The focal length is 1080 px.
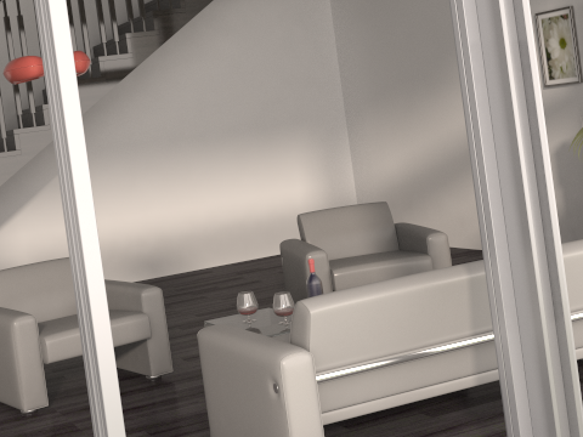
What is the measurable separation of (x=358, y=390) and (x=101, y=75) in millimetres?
5457

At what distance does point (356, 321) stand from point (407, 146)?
6358 millimetres

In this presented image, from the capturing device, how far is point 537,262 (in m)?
3.91

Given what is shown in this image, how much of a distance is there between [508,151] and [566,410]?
3.14 feet

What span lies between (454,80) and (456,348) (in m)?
5.47

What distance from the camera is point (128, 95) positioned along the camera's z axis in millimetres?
10257

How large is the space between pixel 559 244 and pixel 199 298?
524cm

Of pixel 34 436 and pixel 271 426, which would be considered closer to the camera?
pixel 271 426

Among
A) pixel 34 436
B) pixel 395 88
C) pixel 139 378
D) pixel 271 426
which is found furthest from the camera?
pixel 395 88

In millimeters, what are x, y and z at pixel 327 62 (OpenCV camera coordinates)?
(372, -1629, 11244)

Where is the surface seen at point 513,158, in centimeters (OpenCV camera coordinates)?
(78, -22, 390)

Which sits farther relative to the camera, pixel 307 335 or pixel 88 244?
pixel 307 335

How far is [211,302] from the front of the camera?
8631 mm

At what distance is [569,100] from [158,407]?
4.36 m

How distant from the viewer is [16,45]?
9.74 metres

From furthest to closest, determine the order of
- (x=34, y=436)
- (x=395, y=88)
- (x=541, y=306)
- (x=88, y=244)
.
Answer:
1. (x=395, y=88)
2. (x=34, y=436)
3. (x=541, y=306)
4. (x=88, y=244)

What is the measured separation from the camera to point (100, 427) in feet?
10.9

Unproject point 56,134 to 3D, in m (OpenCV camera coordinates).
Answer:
(-0.72, -0.26, 3.26)

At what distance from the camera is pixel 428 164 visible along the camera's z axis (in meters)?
10.2

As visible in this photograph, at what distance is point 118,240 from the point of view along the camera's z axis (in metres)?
10.3

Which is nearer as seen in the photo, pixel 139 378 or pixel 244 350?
pixel 244 350

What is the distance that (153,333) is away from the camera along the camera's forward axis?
20.2 ft

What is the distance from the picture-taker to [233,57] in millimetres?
10755
